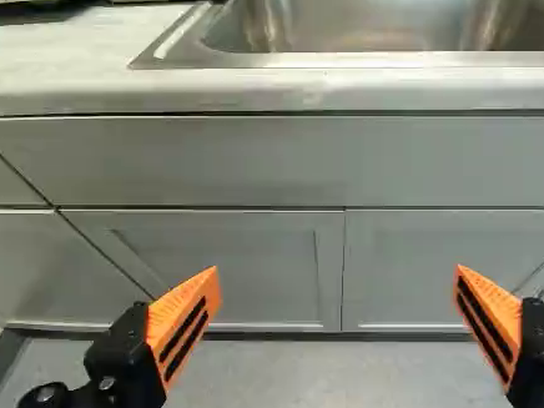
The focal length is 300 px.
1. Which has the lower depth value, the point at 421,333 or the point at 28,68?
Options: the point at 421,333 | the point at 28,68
the point at 28,68
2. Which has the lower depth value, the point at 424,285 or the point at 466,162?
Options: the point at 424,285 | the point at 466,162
the point at 466,162
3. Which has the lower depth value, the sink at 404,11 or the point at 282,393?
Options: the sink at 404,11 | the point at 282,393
the sink at 404,11
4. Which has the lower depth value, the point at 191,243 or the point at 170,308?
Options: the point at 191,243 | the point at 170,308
the point at 170,308
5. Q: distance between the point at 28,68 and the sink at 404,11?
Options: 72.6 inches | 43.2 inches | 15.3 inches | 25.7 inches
25.7 inches
